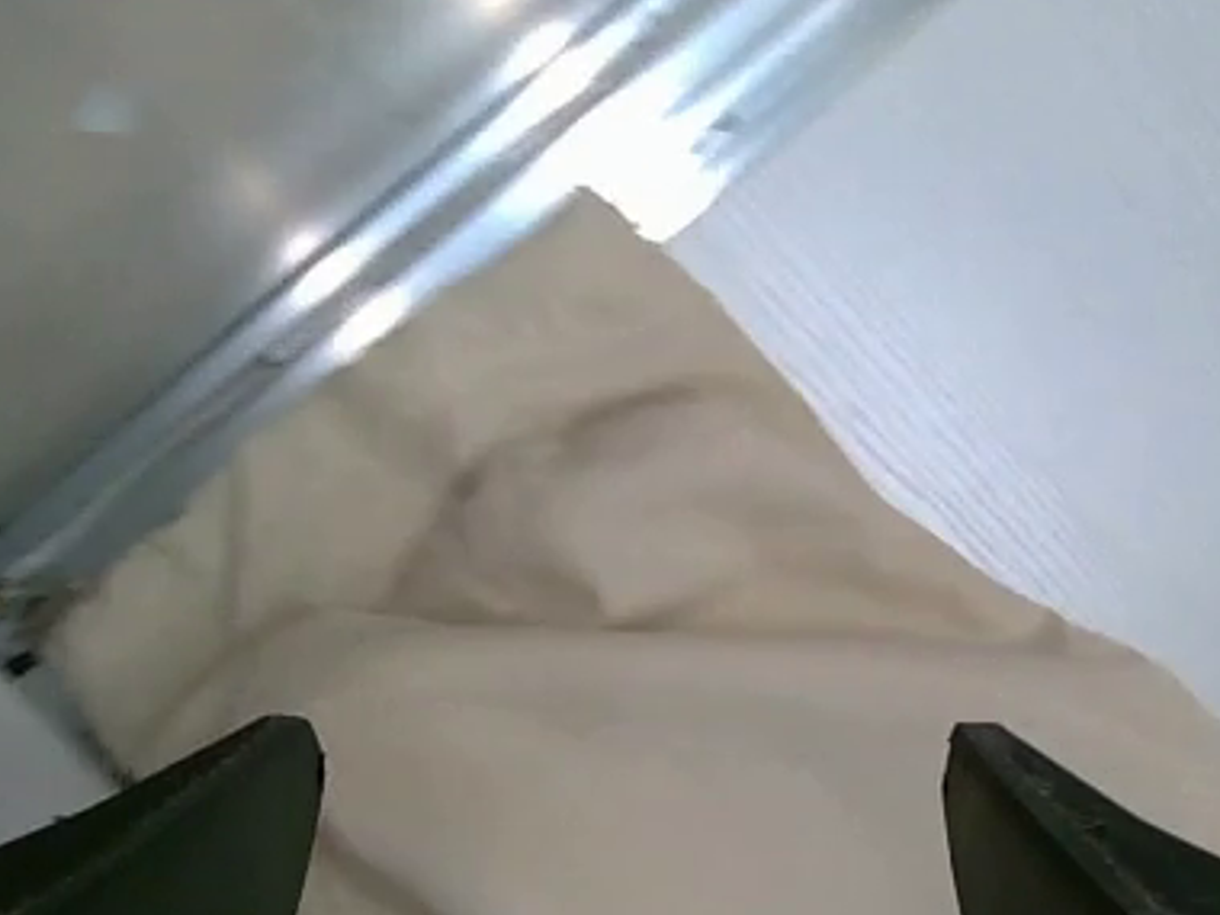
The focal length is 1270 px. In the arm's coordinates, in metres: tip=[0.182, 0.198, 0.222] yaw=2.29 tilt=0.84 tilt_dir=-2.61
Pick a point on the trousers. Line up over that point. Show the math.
Trousers: pixel (630, 627)
Where the gripper would land: (495, 614)
Offset right in the picture ≈ 0.040 m
Offset up in the picture ≈ -0.004 m
Picture right, in the arm's axes = (cos(yaw), sin(yaw)) = (cos(2.29), sin(2.29)) = (-0.659, 0.752)
Picture up, in the arm's axes = (-sin(yaw), cos(yaw)) = (-0.752, -0.659)
Move = offset right · picture right + offset up · picture up = 0.040 · (-0.659, 0.752) + (-0.004) · (-0.752, -0.659) = (-0.023, 0.033) m
New position = tip + move = (0.182, 0.198) + (-0.023, 0.033) = (0.159, 0.231) m
Length of the move = √((-0.023)² + 0.033²) = 0.040 m
Lined up to begin with (within 0.02 m)? 0.040 ≥ 0.02, so no
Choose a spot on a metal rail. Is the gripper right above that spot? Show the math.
Metal rail: pixel (502, 130)
Where the gripper would land: (495, 614)
Offset right in the picture ≈ 0.006 m
Offset up in the picture ≈ 0.149 m
Picture right, in the arm's axes = (cos(yaw), sin(yaw)) = (cos(2.29), sin(2.29)) = (-0.659, 0.752)
Picture up, in the arm's axes = (-sin(yaw), cos(yaw)) = (-0.752, -0.659)
Move = offset right · picture right + offset up · picture up = 0.006 · (-0.659, 0.752) + 0.149 · (-0.752, -0.659) = (-0.116, -0.094) m
New position = tip + move = (0.182, 0.198) + (-0.116, -0.094) = (0.066, 0.104) m
Length of the move = √((-0.116)² + (-0.094)²) = 0.149 m
Lined up (within 0.02 m)? 0.149 ≥ 0.02, so no
